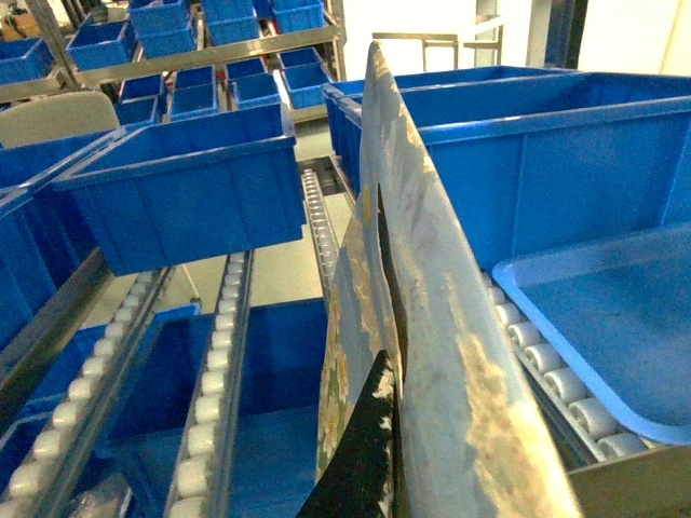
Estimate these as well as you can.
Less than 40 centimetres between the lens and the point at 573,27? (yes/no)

No

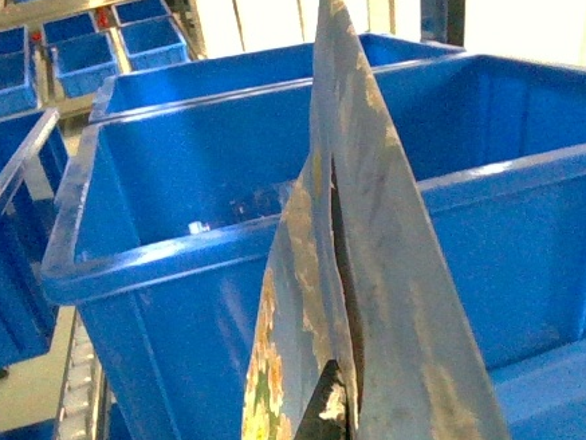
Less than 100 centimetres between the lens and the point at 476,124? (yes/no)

Yes

